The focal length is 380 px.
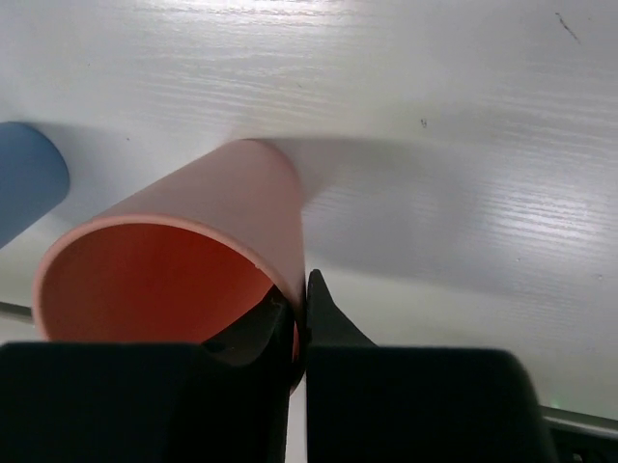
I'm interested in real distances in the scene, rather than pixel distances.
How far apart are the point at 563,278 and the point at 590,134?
0.087 meters

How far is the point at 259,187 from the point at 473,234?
13.7 cm

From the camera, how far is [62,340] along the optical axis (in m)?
0.125

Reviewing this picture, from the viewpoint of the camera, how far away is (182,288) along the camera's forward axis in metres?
0.176

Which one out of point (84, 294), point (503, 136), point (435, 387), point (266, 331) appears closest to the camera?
point (435, 387)

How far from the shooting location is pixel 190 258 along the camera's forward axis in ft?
0.611

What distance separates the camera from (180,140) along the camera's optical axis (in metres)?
0.226

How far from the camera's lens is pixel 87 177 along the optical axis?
25.0cm

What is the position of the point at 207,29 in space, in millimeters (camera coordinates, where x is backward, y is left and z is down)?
(-193, 57, -103)

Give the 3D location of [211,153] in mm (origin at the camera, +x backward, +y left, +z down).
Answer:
(-195, 54, -39)

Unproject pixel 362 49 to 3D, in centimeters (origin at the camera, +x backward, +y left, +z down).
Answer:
(-18.5, -2.2, -8.8)

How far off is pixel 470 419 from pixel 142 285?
15.6cm

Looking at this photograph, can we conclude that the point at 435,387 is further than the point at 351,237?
No

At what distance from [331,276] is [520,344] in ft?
0.449

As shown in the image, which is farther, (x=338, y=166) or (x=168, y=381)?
(x=338, y=166)

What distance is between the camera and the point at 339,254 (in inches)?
9.65

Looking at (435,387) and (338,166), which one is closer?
(435,387)

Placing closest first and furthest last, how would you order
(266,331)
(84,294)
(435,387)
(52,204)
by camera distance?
(435,387) < (266,331) < (84,294) < (52,204)

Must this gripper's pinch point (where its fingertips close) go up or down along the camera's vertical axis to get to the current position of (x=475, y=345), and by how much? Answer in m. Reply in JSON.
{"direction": "down", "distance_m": 0.062}

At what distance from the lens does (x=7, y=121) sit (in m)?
0.239

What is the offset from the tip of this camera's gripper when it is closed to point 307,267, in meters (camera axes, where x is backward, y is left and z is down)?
(-0.105, 0.001, 0.007)

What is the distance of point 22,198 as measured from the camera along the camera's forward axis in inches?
8.50

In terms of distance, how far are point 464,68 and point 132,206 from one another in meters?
0.160

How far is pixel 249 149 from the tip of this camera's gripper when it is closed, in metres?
0.085

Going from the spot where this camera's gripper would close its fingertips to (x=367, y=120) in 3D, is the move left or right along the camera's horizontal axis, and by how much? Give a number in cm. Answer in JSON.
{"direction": "right", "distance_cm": 3.2}

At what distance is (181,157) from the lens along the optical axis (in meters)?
0.231

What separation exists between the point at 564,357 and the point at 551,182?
13.1cm
